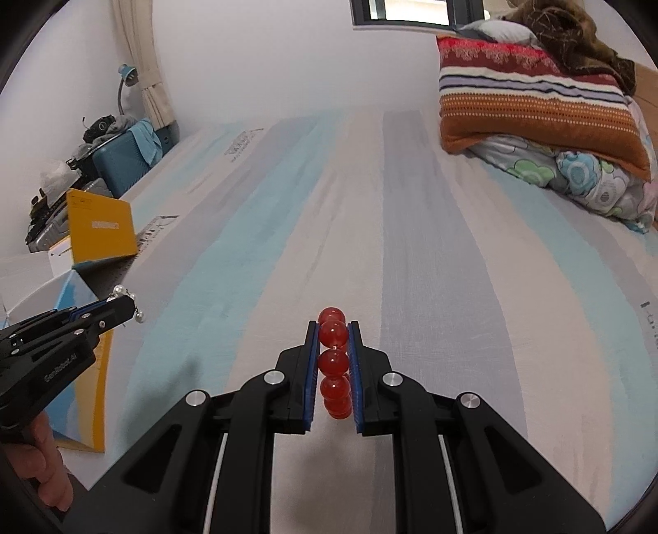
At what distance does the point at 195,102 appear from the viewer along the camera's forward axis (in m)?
0.913

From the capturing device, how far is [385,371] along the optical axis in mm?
82

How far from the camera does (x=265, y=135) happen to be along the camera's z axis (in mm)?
839

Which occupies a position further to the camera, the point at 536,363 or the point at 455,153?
the point at 455,153

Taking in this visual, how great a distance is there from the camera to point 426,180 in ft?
1.689

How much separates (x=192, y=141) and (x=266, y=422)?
1242 mm

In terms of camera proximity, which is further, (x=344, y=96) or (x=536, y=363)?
(x=344, y=96)

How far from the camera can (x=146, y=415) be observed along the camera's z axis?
187 millimetres

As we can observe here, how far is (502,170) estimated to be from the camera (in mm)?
560

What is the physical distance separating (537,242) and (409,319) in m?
0.295

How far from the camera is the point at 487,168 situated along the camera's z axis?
1.858ft

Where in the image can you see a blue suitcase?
(123, 161)

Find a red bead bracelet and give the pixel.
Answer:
(334,363)

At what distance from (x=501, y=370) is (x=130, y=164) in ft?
4.474

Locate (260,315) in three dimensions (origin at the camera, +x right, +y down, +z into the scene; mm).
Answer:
(-89, 56, 284)

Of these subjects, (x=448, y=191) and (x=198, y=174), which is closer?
(x=448, y=191)

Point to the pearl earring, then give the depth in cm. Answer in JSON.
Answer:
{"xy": [138, 315], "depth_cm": 14.1}

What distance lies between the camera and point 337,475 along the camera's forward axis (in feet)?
0.510

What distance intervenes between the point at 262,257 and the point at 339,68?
920 millimetres

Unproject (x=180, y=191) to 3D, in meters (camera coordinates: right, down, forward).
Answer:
(-0.462, -0.226, 0.626)
